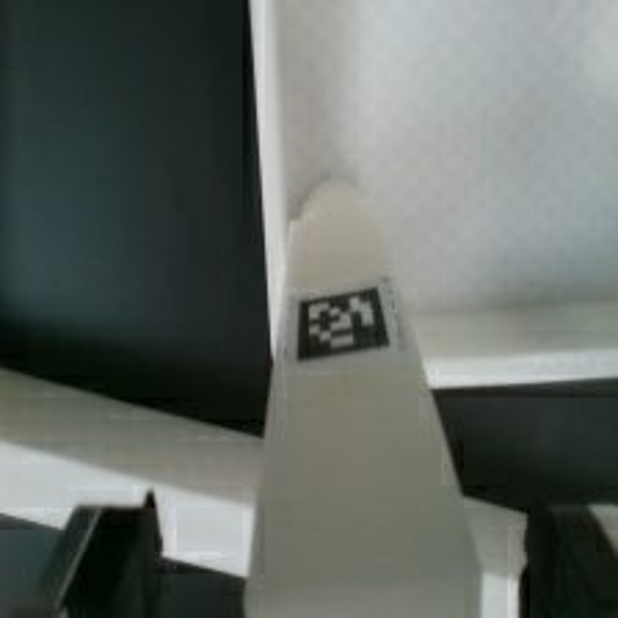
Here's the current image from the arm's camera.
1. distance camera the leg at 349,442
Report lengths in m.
~0.075 m
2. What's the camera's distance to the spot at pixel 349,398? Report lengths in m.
~0.083 m
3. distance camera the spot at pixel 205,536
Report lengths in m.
~0.187 m
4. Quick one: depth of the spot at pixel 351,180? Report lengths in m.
~0.180 m
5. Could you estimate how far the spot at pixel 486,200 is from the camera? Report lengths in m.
~0.180 m
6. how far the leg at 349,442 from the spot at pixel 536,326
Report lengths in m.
~0.146 m
